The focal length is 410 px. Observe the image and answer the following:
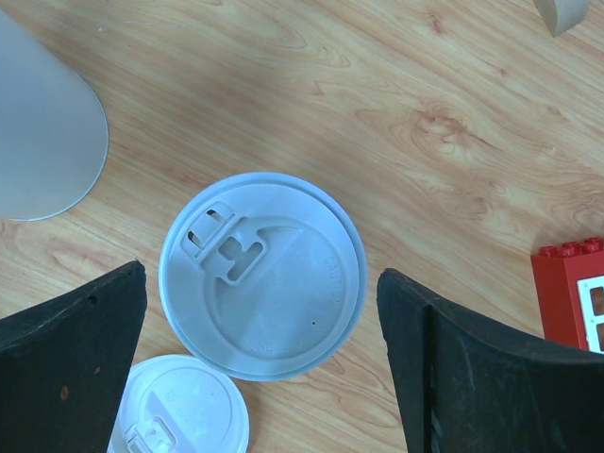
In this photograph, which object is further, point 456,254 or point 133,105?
point 456,254

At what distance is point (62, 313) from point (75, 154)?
0.15 m

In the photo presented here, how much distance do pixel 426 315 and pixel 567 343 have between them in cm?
22.0

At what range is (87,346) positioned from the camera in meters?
0.10

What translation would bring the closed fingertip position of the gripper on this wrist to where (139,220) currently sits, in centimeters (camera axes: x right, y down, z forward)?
(-9.1, -2.1, 10.9)

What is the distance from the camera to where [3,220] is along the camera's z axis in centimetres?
24.8

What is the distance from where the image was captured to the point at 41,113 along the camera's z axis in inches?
6.87

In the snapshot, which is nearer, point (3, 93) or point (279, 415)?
point (3, 93)

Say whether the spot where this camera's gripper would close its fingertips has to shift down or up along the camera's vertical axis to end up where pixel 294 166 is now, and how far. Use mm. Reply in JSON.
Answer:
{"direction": "up", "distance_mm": 57}

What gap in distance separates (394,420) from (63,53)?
1.072ft

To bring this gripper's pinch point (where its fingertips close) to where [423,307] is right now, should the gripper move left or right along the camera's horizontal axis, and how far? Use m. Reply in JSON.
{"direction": "right", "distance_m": 0.045}

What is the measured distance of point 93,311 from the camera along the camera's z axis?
104mm

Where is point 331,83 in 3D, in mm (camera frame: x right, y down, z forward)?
(20, -96, 272)

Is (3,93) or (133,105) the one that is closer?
(3,93)

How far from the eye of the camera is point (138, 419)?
25.1 centimetres

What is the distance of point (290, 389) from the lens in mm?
268

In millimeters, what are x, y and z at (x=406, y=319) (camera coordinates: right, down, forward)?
(29, 26, 117)

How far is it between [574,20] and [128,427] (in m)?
0.40

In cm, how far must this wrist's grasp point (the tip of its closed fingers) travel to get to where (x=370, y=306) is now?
14.4

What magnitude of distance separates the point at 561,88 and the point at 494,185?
84 mm

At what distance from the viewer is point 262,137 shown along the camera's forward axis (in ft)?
0.87

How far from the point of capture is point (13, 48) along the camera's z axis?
0.518 ft

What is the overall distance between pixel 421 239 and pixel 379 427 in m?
0.13

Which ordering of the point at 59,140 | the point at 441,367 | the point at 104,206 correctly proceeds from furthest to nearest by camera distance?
the point at 104,206 → the point at 59,140 → the point at 441,367

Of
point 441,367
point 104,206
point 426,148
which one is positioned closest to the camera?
point 441,367

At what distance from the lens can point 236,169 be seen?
0.26 meters

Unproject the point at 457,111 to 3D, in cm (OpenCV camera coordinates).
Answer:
(10.5, -7.8, 28.1)
